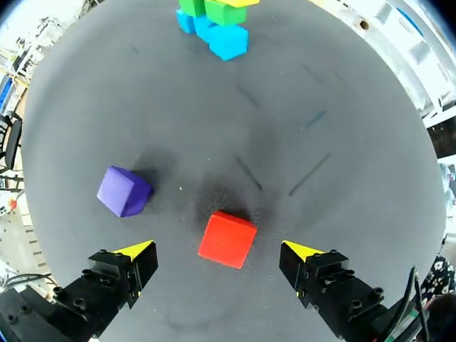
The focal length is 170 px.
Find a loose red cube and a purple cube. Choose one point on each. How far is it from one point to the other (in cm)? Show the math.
Loose red cube: at (228, 239), depth ~ 10.1 cm
Purple cube: at (123, 190), depth ~ 10.8 cm
Gap across the image ~ 8.0 cm
Depth gap = 10.8 - 10.1 = 0.7 cm
Straight-line distance = sqrt(gap across the image**2 + depth gap**2) = sqrt(8.0**2 + 0.7**2) = 8.0 cm
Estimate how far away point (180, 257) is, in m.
0.132
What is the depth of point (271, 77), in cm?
14.0
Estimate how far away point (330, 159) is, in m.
0.131
